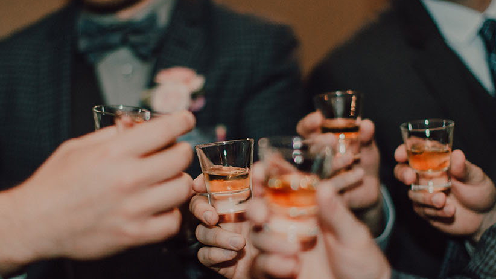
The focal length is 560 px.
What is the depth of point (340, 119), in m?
1.802
